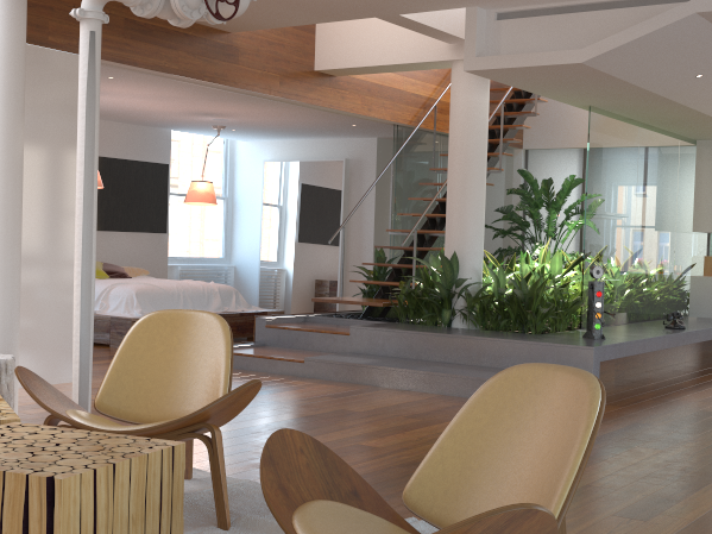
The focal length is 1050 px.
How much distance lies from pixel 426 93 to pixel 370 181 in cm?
219

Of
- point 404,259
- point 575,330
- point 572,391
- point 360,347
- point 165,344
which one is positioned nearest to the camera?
point 572,391

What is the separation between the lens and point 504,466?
273 centimetres

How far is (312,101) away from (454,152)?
5.06 ft

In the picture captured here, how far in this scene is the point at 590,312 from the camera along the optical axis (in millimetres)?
8067

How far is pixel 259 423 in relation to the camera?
19.6 ft

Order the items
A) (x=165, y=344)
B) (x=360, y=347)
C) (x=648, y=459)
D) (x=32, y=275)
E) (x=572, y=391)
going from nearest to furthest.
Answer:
(x=572, y=391) → (x=165, y=344) → (x=648, y=459) → (x=32, y=275) → (x=360, y=347)

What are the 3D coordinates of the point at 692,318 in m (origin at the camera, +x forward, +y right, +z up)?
(11.04, 3.55, -0.54)

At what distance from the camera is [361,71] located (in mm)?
9496

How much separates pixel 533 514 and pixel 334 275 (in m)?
11.1

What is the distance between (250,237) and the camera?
46.6ft

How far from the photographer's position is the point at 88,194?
543cm

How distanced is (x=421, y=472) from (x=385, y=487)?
172 centimetres

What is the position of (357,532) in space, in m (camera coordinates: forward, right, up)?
(2.52, 0.00, -0.64)

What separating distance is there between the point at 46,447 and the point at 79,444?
0.28 feet

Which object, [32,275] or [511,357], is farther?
[511,357]

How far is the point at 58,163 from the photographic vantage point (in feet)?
23.7

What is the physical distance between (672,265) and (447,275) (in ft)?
10.9

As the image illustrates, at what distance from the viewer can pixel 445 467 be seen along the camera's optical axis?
2826 mm

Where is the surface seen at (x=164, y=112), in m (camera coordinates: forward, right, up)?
(11.22, -2.02, 1.63)

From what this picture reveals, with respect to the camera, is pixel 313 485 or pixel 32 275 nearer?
pixel 313 485

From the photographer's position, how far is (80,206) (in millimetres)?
5327
